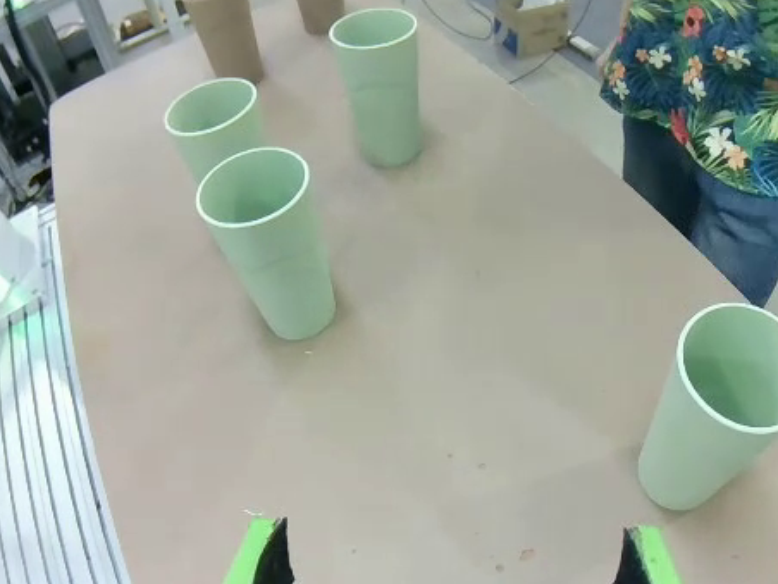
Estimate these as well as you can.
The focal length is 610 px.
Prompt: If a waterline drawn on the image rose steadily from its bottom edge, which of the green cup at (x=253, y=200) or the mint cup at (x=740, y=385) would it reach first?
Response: the mint cup

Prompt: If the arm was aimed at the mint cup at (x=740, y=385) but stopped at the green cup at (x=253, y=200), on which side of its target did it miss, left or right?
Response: left

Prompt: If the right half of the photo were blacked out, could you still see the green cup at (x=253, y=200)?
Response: yes

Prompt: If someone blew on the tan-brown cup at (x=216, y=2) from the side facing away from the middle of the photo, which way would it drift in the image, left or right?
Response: right

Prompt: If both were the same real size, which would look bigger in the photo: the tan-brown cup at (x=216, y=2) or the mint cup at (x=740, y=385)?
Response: the mint cup

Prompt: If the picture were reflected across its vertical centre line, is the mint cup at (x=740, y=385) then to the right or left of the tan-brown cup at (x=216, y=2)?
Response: left

